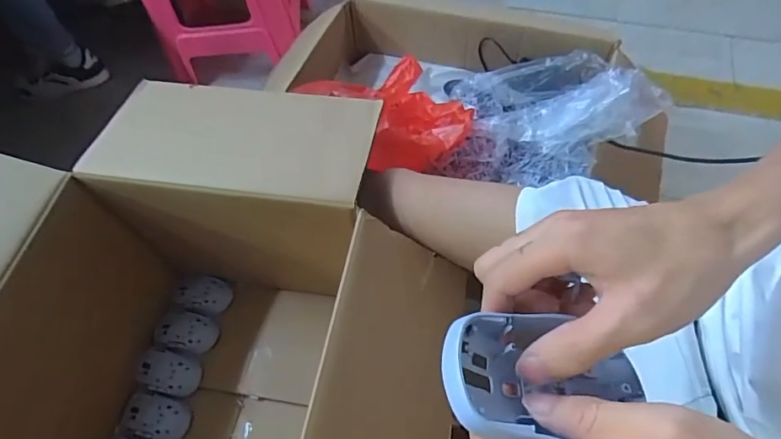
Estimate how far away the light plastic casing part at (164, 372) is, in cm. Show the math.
Endpoints: (138, 363), (200, 382)
Actual span ~ 9.9 cm
Apparent span = sqrt((200 - 138)**2 + (382 - 363)**2) = 65 px
Focal length ~ 470 px
Distance = focal length * actual span / apparent span = 470 * 9.9 / 65 = 71.6 cm
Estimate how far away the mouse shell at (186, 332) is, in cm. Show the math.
Endpoints: (158, 324), (218, 339)
Actual span ~ 9.7 cm
Apparent span = sqrt((218 - 158)**2 + (339 - 324)**2) = 62 px
Distance = focal length * actual span / apparent span = 470 * 9.7 / 62 = 73.5 cm
